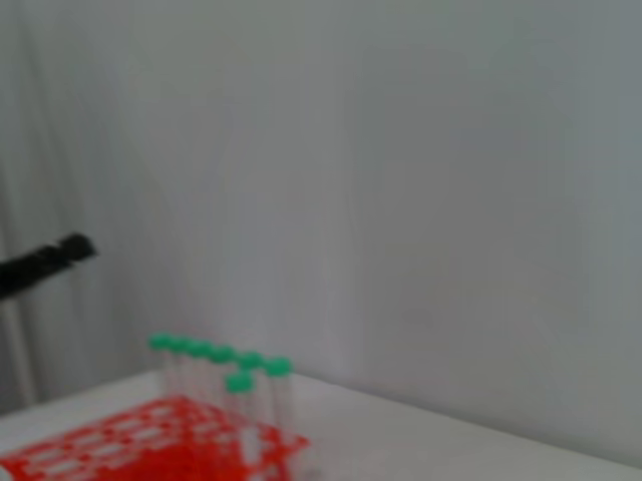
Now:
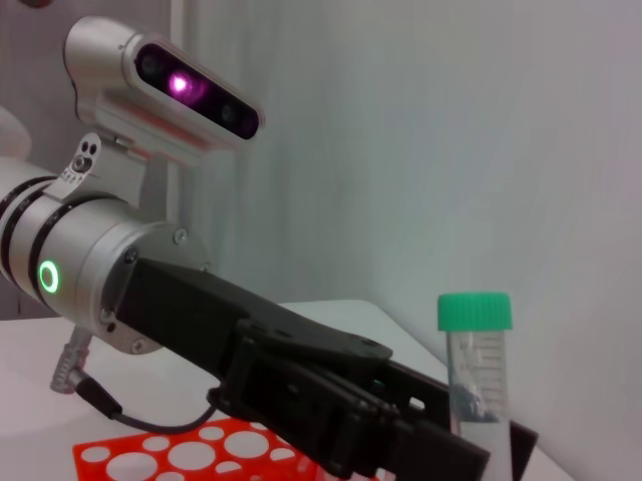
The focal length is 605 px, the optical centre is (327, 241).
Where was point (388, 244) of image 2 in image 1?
[201, 282]
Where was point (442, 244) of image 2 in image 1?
[236, 263]
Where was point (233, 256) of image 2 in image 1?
[79, 361]
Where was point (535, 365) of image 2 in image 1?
[314, 316]
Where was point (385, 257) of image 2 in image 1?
[201, 293]
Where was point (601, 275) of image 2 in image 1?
[327, 236]
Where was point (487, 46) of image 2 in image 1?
[220, 118]
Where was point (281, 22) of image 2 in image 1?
[71, 147]
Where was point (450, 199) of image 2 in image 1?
[231, 229]
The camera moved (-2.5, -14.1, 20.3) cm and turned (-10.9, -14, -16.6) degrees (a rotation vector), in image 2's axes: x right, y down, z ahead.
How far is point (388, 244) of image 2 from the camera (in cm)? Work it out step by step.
In image 1: (201, 282)
Lens distortion: small
Without the rotation = (201, 282) rotated by (10.9, 14, 16.6) degrees = (359, 152)
Disparity in y = 152 - 244 = -92 px
Pixels from centre = 152 - 241 = -89 px
Depth = (focal length * move down - pixels from centre * move ahead) / disparity = (605 * (-14.1) - (-89) * 20.3) / (-92) = (-8530.5 - (-1806.7)) / (-92) = -6723.8 / (-92) = 73.1 cm
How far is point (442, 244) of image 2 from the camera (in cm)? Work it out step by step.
In image 1: (236, 263)
Lens distortion: small
Without the rotation = (236, 263) rotated by (10.9, 14, 16.6) degrees = (397, 143)
Disparity in y = 143 - 244 = -101 px
Pixels from centre = 143 - 241 = -98 px
Depth = (focal length * move down - pixels from centre * move ahead) / disparity = (605 * (-14.1) - (-98) * 20.3) / (-101) = (-8530.5 - (-1989.4)) / (-101) = -6541.1 / (-101) = 64.8 cm
